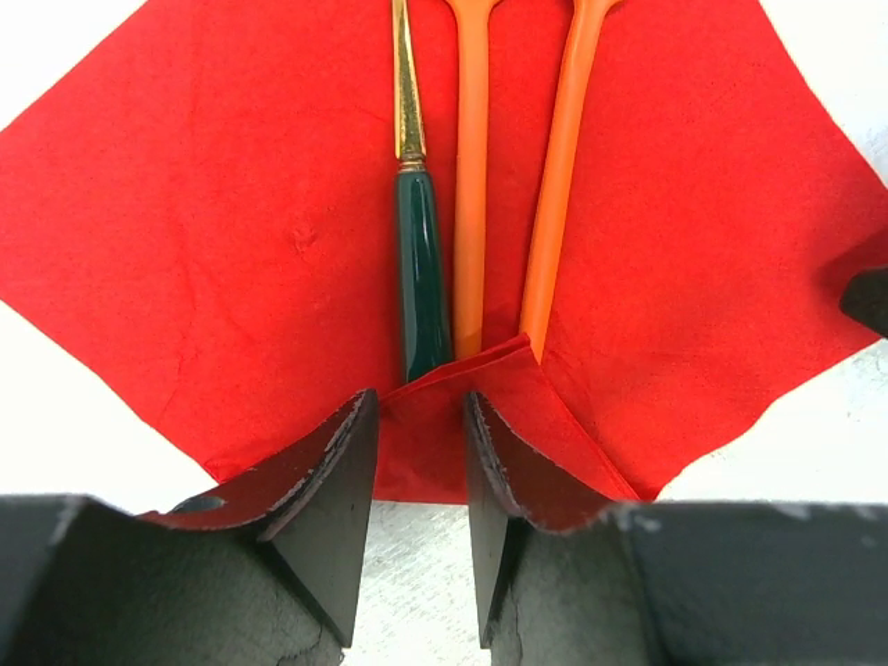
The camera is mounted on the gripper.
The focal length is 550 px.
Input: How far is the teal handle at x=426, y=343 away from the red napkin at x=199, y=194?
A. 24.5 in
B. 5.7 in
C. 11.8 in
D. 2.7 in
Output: D.
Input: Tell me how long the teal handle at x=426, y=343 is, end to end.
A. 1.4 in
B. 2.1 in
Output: B.
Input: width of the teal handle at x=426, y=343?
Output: 0.4 in
